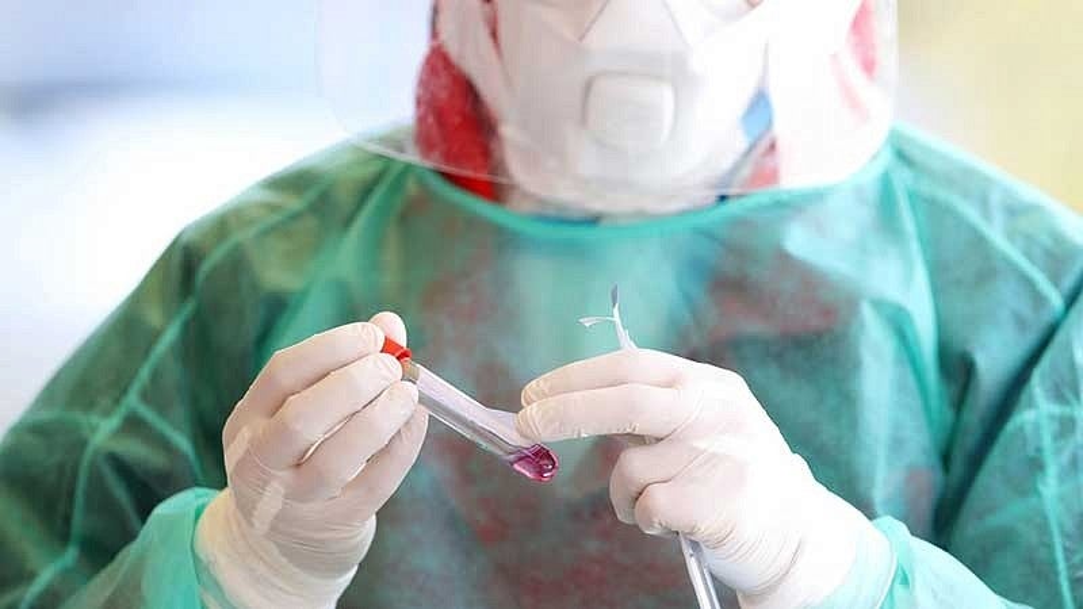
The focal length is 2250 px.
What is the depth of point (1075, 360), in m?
1.09
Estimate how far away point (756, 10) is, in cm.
106.8
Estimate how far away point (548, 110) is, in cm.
109.6
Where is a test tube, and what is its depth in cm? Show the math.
Pixel: (475, 420)
Opposite edges: (383, 351), (553, 477)
Apparent size = √((553 - 383)² + (477 - 351)²) = 212 px
Actual size ≈ 9.3 cm
Distance = focal length × actual size / apparent size = 2250 × 9.3 / 212 = 98.7 cm
